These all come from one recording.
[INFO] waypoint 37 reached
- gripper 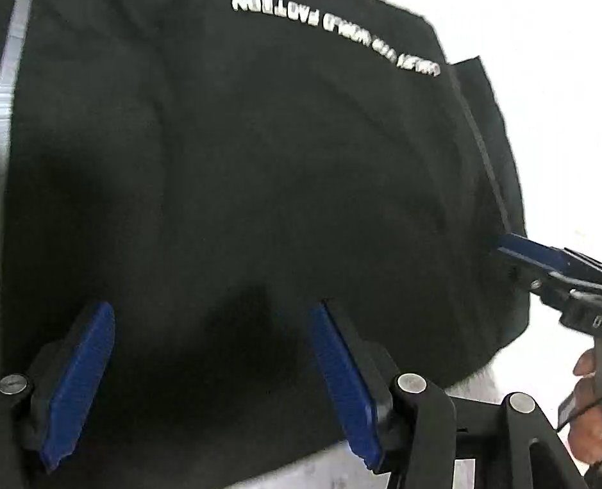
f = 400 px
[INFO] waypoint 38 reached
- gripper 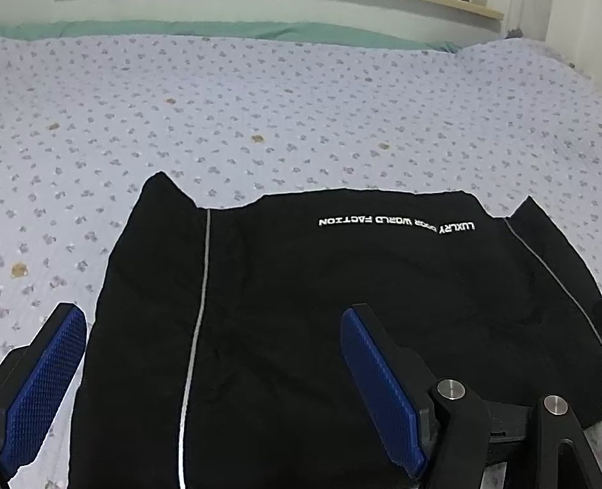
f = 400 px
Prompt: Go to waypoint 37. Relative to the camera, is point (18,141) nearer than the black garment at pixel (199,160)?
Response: yes

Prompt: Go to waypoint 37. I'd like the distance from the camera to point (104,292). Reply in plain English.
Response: Point (104,292) appears at a camera distance of 0.140m.

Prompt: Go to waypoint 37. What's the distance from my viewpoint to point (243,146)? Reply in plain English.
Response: Along the camera's viewing axis, point (243,146) is 0.181m out.

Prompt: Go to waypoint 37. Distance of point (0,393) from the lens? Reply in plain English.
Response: In camera coordinates, point (0,393) has a depth of 0.064m.

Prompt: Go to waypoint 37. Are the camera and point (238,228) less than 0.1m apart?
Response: no

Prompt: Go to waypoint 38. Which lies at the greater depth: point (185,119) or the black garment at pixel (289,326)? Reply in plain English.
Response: Between point (185,119) and the black garment at pixel (289,326), the greater distance from the camera belongs to point (185,119).

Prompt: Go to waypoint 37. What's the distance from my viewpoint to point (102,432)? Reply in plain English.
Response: The picture puts point (102,432) at a depth of 0.134m.

